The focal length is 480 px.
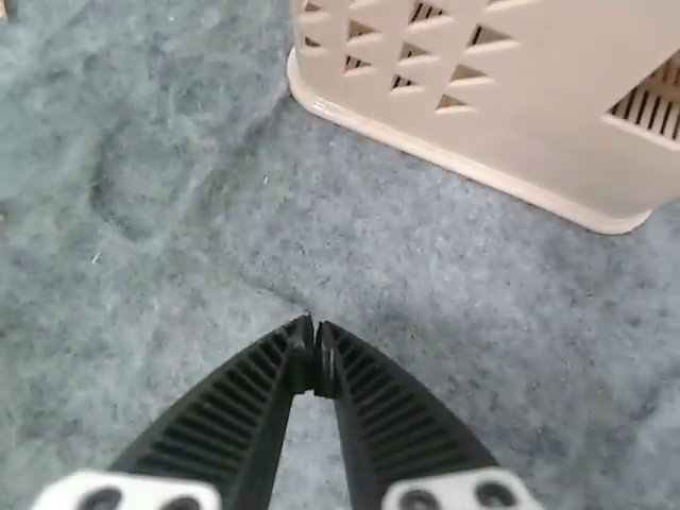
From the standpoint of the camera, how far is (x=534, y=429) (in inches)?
6.15

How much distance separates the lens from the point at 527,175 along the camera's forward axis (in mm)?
160

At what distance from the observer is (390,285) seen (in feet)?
0.539

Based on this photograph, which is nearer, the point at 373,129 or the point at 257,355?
the point at 257,355

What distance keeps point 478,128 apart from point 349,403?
93 millimetres

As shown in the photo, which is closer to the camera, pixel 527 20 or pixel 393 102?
pixel 527 20

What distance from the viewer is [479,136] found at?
15.0 centimetres

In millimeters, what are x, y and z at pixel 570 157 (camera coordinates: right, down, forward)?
(68, -27, 140)

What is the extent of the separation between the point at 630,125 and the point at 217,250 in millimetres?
125

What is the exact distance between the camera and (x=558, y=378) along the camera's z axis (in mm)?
160

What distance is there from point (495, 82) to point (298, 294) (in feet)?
0.288

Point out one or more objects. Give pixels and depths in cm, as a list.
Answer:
- beige basket (499,96): 12.8 cm

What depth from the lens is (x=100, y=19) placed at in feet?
0.591

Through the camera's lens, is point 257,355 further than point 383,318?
No

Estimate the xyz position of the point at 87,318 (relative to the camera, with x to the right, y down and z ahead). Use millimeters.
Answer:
(-80, 22, 157)

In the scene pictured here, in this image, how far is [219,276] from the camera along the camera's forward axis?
6.38 inches

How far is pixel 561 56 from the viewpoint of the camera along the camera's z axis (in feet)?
0.349
